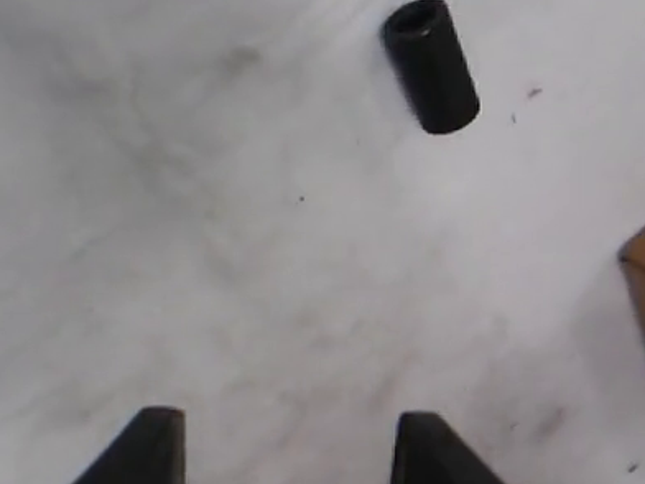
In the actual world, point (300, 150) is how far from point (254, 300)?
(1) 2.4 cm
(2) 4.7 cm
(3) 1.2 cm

(2)

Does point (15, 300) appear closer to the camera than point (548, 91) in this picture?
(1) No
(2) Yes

(2)

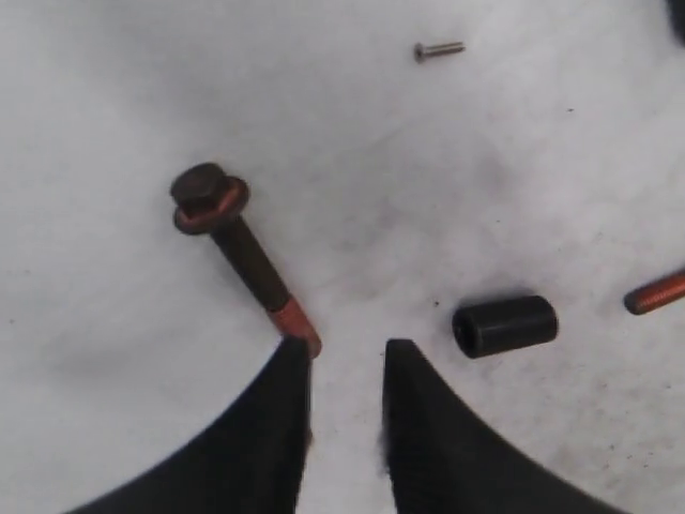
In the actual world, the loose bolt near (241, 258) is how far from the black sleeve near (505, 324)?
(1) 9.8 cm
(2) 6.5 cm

(1)

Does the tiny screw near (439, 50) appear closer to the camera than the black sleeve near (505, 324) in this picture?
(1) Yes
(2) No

(1)

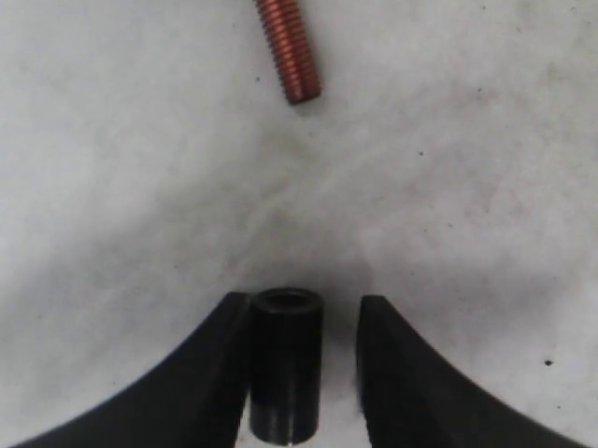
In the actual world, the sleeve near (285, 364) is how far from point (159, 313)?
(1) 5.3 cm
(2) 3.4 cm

(2)

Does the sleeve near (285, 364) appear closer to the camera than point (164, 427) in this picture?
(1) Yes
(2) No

(2)

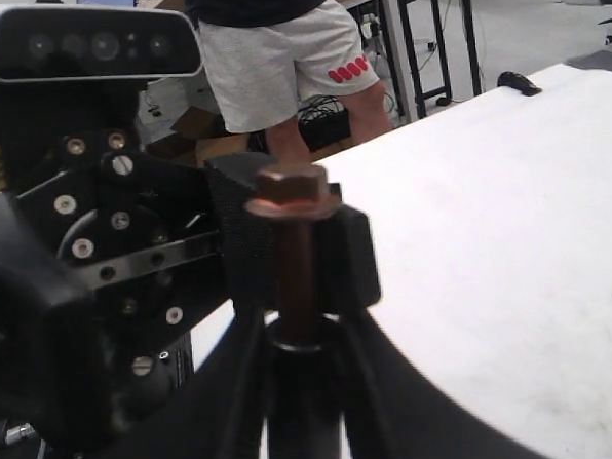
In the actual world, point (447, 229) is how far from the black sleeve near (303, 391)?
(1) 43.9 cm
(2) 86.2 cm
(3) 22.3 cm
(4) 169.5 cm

(1)

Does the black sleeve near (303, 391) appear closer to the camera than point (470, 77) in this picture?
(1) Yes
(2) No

(1)

